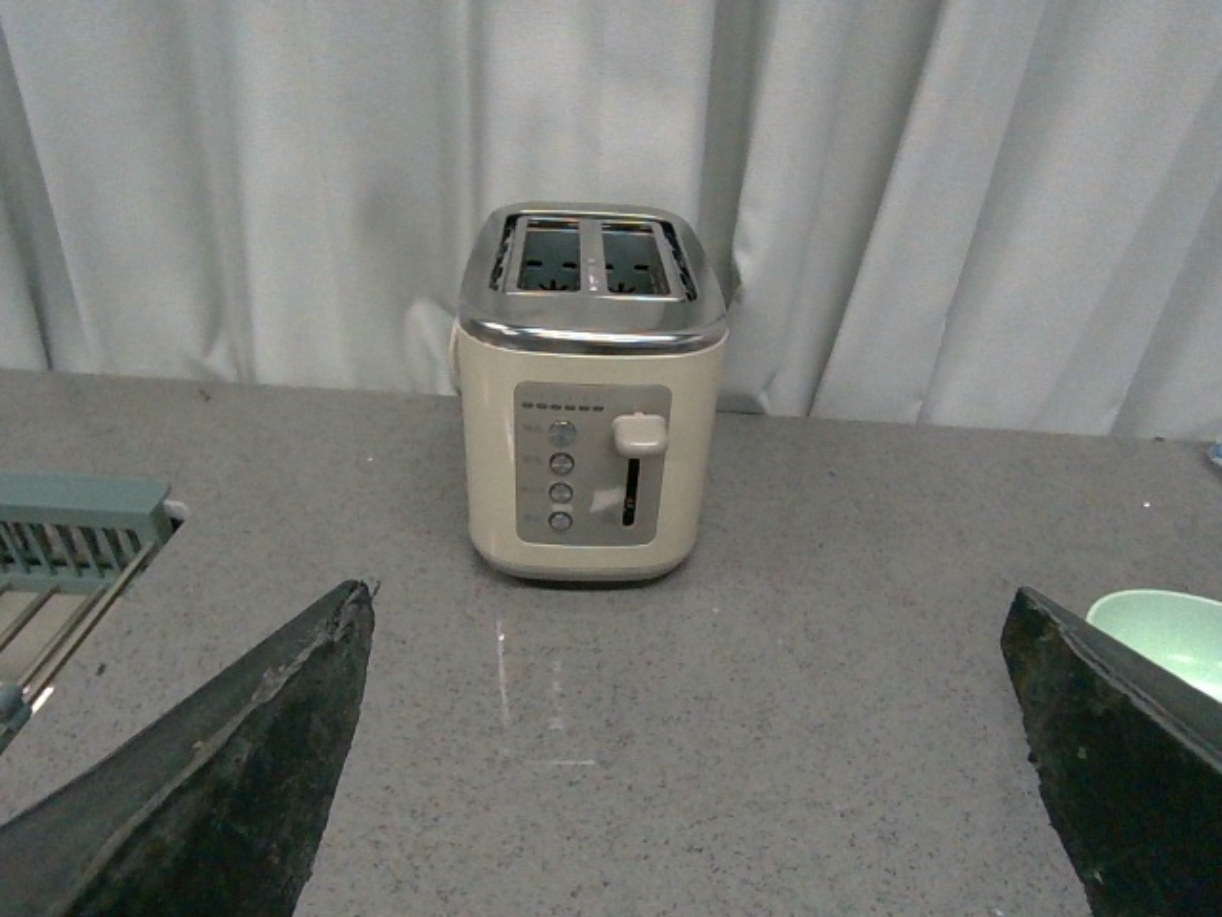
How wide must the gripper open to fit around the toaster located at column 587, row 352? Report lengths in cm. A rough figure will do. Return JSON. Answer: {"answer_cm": 14}
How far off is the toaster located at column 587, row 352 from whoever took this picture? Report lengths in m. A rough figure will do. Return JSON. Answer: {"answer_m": 0.39}
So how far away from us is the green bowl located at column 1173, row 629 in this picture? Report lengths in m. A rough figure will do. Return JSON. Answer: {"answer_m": 0.44}
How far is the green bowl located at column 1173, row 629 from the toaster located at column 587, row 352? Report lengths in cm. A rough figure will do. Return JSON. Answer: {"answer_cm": 38}
